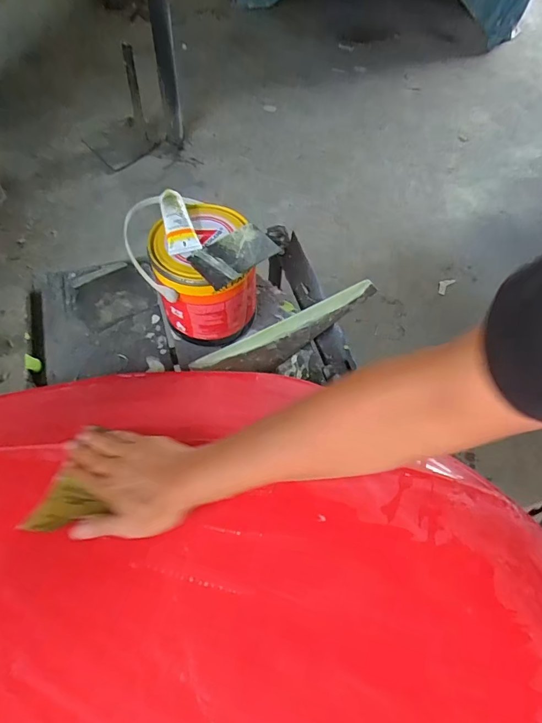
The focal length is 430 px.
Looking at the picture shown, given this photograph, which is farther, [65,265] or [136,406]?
[65,265]

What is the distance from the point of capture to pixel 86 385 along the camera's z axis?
62.0cm

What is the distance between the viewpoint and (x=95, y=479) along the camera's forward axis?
49.1 cm

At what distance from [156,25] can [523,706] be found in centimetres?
215.4

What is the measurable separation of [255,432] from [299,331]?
1.124ft

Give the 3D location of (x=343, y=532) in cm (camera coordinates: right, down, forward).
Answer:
(8.0, 18.7, 47.2)

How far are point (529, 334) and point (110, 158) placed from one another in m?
2.354

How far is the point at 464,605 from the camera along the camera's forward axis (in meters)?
0.431

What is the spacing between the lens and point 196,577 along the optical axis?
44.2 centimetres

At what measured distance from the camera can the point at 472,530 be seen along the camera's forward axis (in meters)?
0.482

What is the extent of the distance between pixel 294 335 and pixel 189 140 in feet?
5.478

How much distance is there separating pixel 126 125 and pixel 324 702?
2.272 m

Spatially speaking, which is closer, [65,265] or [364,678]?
[364,678]

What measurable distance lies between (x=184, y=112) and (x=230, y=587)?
249.7 cm

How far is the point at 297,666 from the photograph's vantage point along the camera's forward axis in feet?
1.336

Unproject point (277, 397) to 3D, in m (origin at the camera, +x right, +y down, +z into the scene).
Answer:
(0.009, 0.049, 0.585)

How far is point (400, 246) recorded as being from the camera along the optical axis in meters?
1.767

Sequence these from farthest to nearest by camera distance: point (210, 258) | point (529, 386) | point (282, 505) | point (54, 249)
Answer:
point (54, 249)
point (210, 258)
point (282, 505)
point (529, 386)

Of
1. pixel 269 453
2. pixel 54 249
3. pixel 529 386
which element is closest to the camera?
pixel 529 386

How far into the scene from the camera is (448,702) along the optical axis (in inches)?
15.35

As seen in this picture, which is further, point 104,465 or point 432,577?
point 104,465

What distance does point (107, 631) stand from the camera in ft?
1.382

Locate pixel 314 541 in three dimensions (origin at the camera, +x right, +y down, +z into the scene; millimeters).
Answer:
(47, 195, 468)
